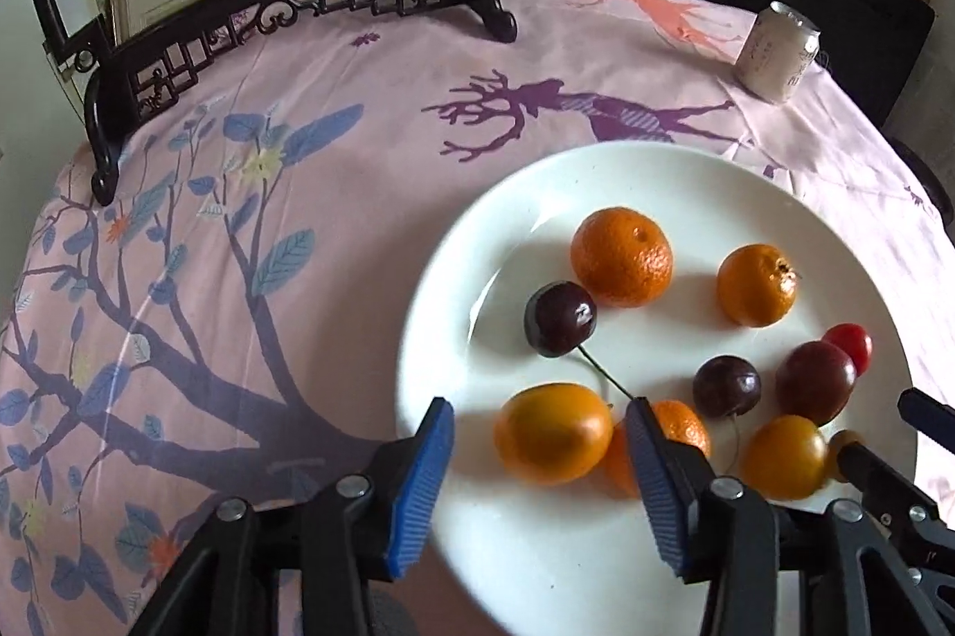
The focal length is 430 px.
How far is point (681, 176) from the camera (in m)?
0.219
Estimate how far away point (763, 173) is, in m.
0.257
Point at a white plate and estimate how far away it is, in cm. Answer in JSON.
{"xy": [562, 565], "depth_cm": 13.4}
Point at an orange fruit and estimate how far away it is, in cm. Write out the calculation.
Position in the image: (620, 253)
Edge pixels: (598, 211), (644, 303)
Size in pixels = sqrt((644 - 598)^2 + (303 - 211)^2) = 103 px
Real size: about 4.3 cm
Depth = focal length * real size / size in pixels = 430 * 4.3 / 103 = 18.0 cm
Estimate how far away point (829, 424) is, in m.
0.176
